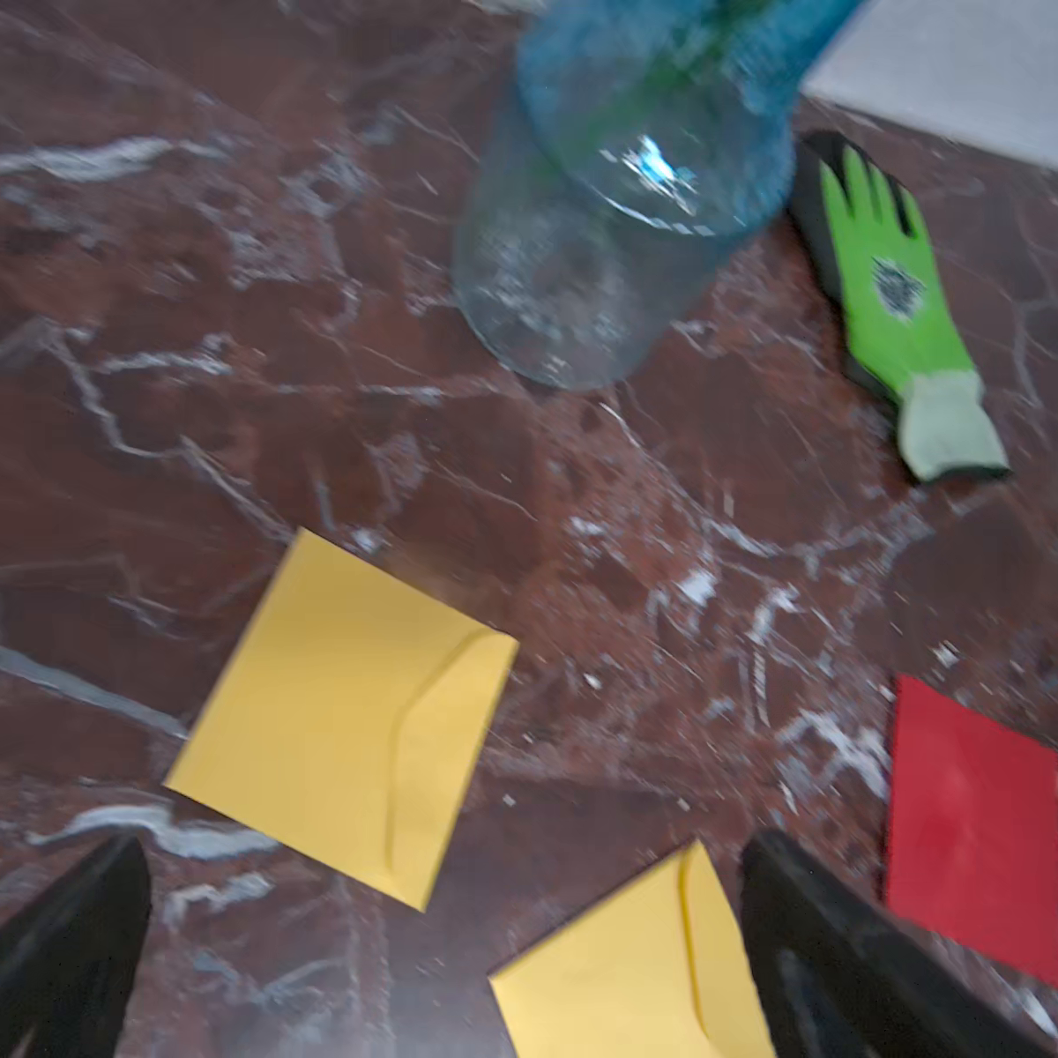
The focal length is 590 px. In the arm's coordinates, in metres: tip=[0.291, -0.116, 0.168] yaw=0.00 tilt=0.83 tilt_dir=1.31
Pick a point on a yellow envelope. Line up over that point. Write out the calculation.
Yellow envelope: pixel (332, 747)
Where the gripper would land: (338, 789)
Gap right in the image ≈ -0.004 m
Gap up in the image ≈ 0.015 m
Image right, in the arm's axes = (cos(yaw), sin(yaw)) = (cos(0.00), sin(0.00)) = (1.000, 0.000)
Image up, in the arm's axes = (-sin(yaw), cos(yaw)) = (0.000, 1.000)
Move = gap right · image right + gap up · image up = -0.004 · (1.000, 0.000) + 0.015 · (0.000, 1.000) = (-0.004, 0.015) m
Goal = tip + move = (0.291, -0.116) + (-0.004, 0.015) = (0.287, -0.101) m
Distance to move = √((-0.004)² + 0.015²) = 0.016 m
Lined up already (within 0.02 m)? 0.016 < 0.02, so yes
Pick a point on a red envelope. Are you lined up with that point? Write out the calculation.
Red envelope: pixel (972, 809)
Where the gripper would land: (338, 789)
Gap right in the image ≈ 0.325 m
Gap up in the image ≈ -0.017 m
Image right, in the arm's axes = (cos(yaw), sin(yaw)) = (cos(0.00), sin(0.00)) = (1.000, 0.000)
Image up, in the arm's axes = (-sin(yaw), cos(yaw)) = (0.000, 1.000)
Move = gap right · image right + gap up · image up = 0.325 · (1.000, 0.000) + (-0.017) · (0.000, 1.000) = (0.325, -0.017) m
Goal = tip + move = (0.291, -0.116) + (0.325, -0.017) = (0.616, -0.133) m
Distance to move = √(0.325² + (-0.017)²) = 0.325 m
Lined up (within 0.02 m)? 0.325 ≥ 0.02, so no
